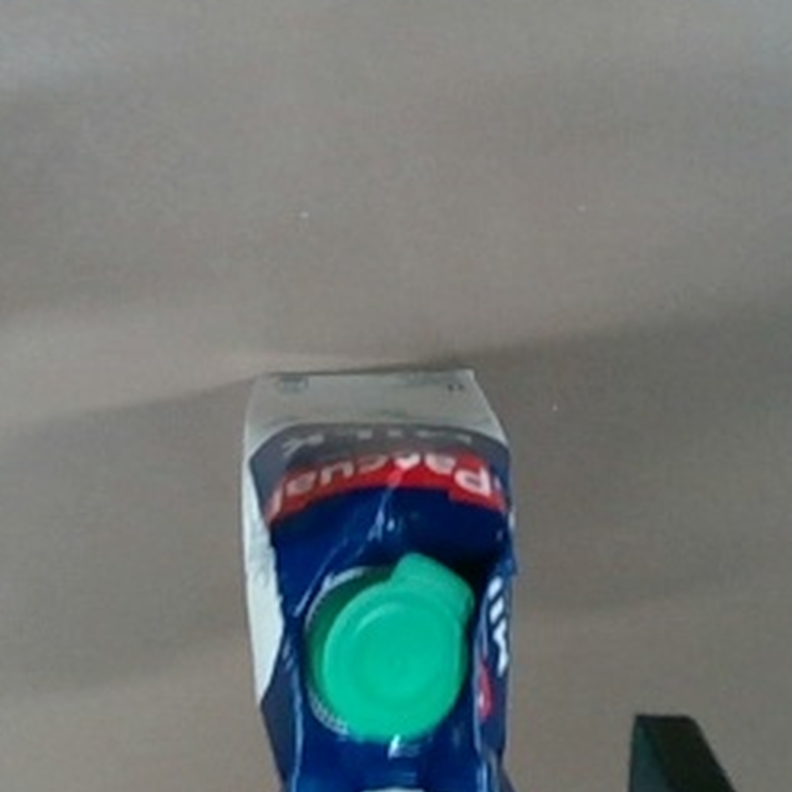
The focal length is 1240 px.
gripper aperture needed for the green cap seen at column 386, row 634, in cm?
3.0 cm

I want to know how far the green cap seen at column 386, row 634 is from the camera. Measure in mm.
235 mm

